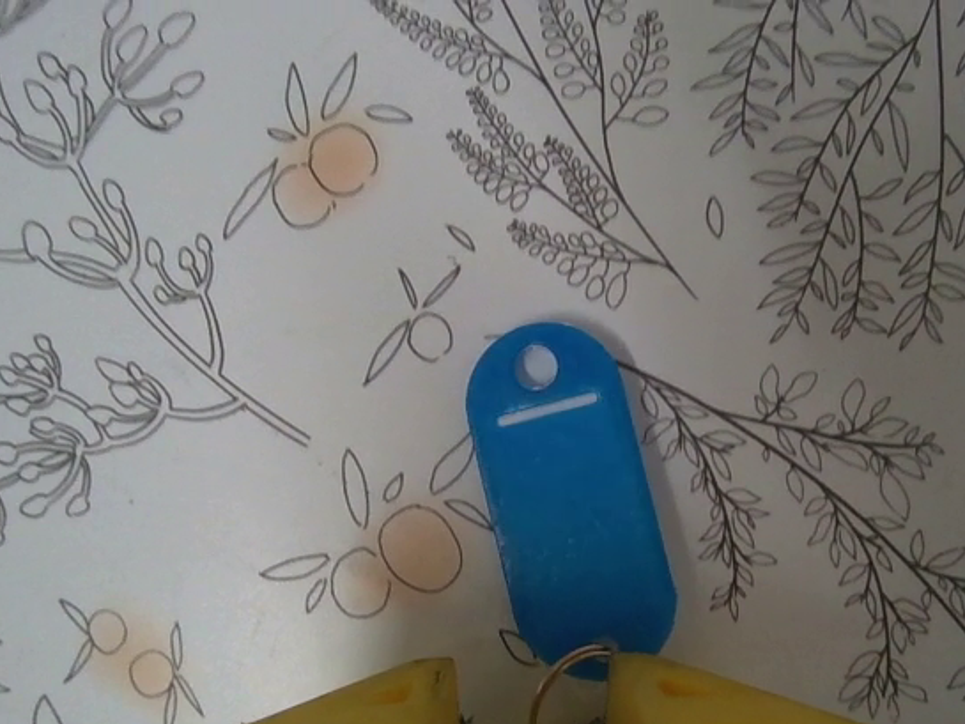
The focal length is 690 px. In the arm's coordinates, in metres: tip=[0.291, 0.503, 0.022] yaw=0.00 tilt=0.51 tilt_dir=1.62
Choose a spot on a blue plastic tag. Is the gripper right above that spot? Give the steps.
Blue plastic tag: at (586, 576)
Where the gripper would land: (533, 681)
Error right in the image: about 0.007 m
Error up in the image: about 0.015 m
Image right, in the arm's axes = (cos(yaw), sin(yaw)) = (cos(0.00), sin(0.00)) = (1.000, 0.000)
Image up, in the arm's axes = (-sin(yaw), cos(yaw)) = (0.000, 1.000)
Move = error right * image right + error up * image up = 0.007 * (1.000, 0.000) + 0.015 * (0.000, 1.000) = (0.007, 0.015) m
Target = tip + move = (0.291, 0.503) + (0.007, 0.015) = (0.298, 0.518) m
Distance to move = sqrt(0.007^2 + 0.015^2) = 0.017 m
Lined up (within 0.02 m)? 0.017 < 0.02, so yes
